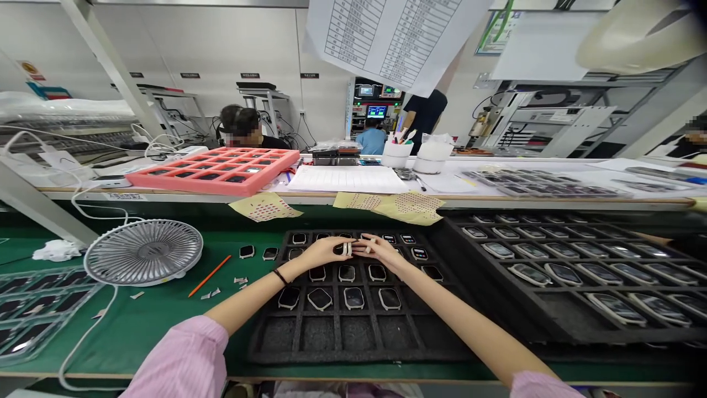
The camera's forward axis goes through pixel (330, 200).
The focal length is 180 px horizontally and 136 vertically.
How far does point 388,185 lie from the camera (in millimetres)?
454

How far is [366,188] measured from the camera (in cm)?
43.0

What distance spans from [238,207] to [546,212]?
2.977 feet

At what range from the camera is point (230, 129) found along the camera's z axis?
94.5 cm

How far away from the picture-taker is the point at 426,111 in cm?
174.5

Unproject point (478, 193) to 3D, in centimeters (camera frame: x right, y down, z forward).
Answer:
(36.3, -2.3, 43.2)

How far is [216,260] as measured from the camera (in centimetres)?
49.1

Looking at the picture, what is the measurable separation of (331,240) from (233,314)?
0.766 feet

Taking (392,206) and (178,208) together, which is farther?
(178,208)

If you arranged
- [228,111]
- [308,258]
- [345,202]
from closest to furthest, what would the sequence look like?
[308,258], [345,202], [228,111]

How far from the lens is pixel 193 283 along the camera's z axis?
42.8 centimetres

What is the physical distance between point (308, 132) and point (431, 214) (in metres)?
3.19

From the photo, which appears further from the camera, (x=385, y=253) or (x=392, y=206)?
(x=392, y=206)

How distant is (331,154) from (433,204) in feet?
1.22

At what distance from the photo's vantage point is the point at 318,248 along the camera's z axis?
1.286 feet

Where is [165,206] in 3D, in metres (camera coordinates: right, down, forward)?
(-1.036, 0.050, 1.102)

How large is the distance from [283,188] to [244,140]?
34.15 inches

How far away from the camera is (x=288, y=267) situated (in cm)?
35.7

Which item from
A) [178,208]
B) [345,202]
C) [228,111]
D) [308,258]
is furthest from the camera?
[178,208]

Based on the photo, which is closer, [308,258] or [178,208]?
[308,258]

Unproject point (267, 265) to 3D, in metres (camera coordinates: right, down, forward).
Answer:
(-0.174, 0.237, 0.481)

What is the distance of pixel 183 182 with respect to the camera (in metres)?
0.40

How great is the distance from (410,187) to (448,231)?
196mm
